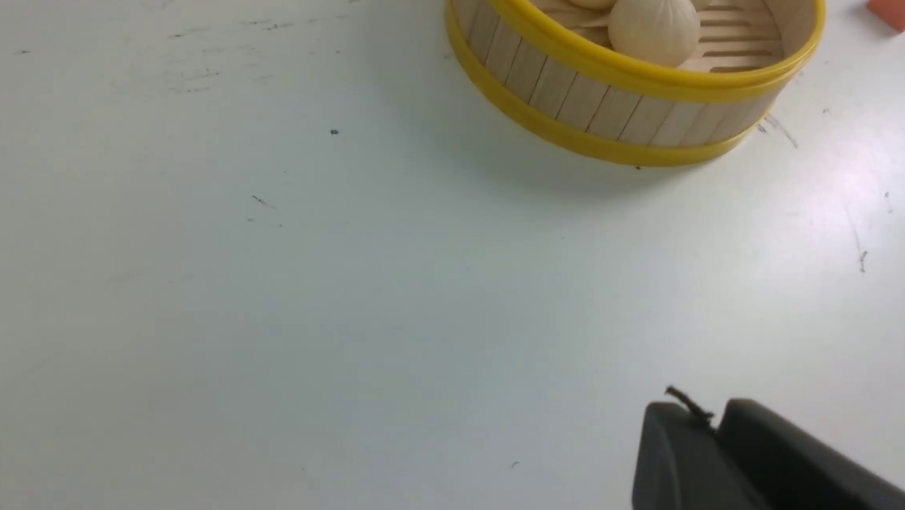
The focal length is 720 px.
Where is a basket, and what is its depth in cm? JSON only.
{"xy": [632, 112], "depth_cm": 38.6}
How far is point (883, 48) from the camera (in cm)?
54.6
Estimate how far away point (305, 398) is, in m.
0.309
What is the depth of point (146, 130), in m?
0.370
